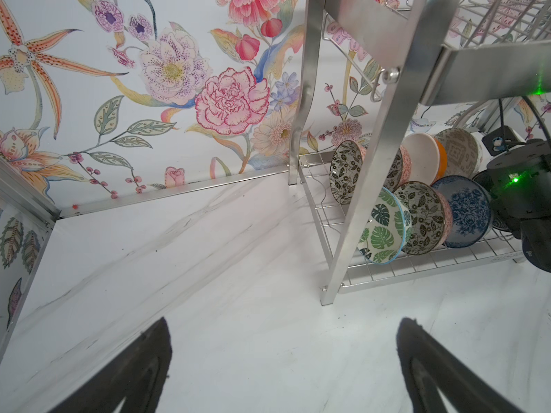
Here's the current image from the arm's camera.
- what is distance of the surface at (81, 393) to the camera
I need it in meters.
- 0.065 meters
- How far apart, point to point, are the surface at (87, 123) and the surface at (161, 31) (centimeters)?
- 21.2 centimeters
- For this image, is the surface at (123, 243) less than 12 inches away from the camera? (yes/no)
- No
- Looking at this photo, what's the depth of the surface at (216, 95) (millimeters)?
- 462 millimeters
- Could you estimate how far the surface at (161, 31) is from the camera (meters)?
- 0.372 meters
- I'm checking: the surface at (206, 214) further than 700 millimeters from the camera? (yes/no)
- No
